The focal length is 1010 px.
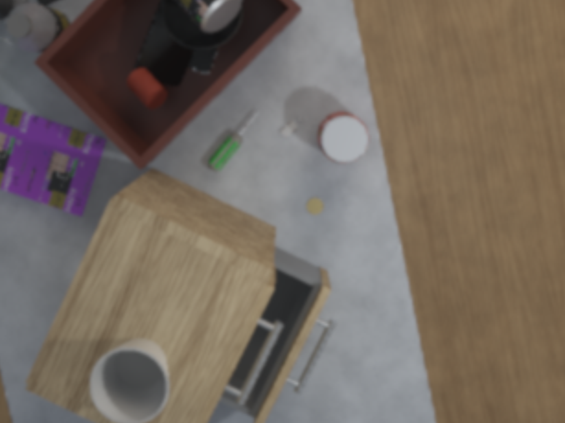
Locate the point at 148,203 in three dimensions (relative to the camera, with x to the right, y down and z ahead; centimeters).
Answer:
(-15.9, -1.0, 117.9)

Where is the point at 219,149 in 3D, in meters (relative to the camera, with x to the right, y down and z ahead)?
(-0.090, -0.088, 1.429)

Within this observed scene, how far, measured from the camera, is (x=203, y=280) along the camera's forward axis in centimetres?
115.1

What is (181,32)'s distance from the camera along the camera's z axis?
1.351 metres

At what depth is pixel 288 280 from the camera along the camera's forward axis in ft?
4.780

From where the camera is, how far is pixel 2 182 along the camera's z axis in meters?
1.445

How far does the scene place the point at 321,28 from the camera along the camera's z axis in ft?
4.671

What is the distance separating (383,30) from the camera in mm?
2157

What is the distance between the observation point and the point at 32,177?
4.735ft

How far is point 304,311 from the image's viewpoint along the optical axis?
135.4 centimetres

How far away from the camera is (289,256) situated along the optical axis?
4.688 feet
